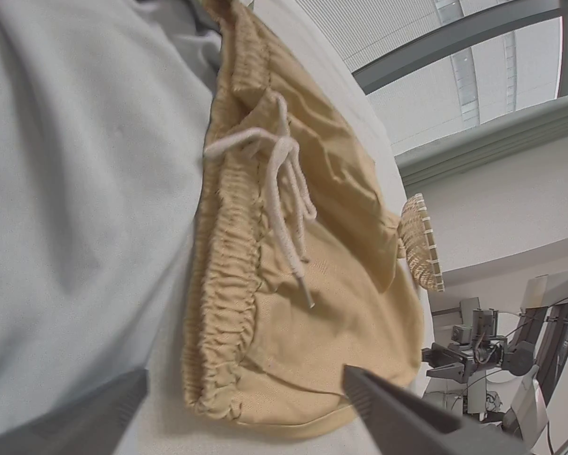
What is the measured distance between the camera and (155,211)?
88 millimetres

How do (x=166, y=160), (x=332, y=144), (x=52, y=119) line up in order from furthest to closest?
1. (x=332, y=144)
2. (x=166, y=160)
3. (x=52, y=119)

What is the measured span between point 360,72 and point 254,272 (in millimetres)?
1618

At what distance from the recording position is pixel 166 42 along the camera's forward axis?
0.10m

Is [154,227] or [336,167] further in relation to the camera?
[336,167]

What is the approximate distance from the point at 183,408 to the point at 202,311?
0.147ft

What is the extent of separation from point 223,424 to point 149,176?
0.394ft

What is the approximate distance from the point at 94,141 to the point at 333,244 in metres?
0.21

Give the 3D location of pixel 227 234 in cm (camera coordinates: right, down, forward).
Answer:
(-2.7, 0.3, 11.7)

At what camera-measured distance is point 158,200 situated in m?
0.09

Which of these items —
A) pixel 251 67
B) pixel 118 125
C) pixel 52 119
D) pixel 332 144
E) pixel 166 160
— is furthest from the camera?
pixel 332 144

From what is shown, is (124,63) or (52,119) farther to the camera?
(124,63)

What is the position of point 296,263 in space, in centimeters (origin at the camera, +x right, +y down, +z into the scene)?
(0.8, 2.1, 14.4)

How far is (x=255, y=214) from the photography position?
136 millimetres

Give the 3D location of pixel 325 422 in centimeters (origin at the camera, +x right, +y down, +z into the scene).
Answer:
(3.8, 14.5, 15.2)

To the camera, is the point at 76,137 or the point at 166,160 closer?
the point at 76,137

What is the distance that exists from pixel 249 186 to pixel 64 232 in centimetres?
9.8

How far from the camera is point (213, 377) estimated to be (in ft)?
0.27

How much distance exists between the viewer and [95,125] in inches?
2.65

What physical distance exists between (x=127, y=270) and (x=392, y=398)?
10.2 centimetres

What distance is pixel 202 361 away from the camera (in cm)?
8.5

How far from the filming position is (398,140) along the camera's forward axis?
171.3 cm

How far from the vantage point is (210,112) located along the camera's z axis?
141 millimetres
